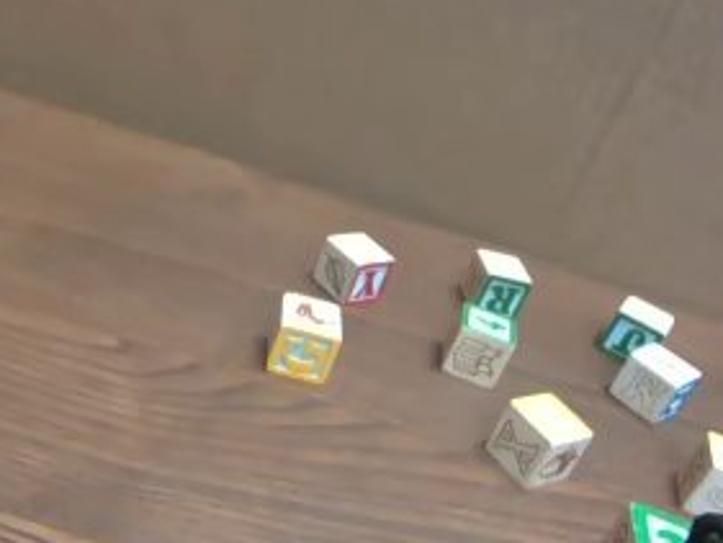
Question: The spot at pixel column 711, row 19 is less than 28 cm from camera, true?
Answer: No

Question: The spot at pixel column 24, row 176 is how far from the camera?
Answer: About 50 cm

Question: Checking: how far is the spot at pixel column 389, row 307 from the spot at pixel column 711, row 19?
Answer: About 28 cm

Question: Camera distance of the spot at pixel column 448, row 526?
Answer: About 36 cm

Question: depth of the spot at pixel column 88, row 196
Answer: About 50 cm

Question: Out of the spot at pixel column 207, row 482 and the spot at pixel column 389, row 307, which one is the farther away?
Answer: The spot at pixel column 389, row 307

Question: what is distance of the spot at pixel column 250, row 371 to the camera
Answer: About 41 cm

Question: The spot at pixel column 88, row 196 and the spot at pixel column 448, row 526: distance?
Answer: About 29 cm

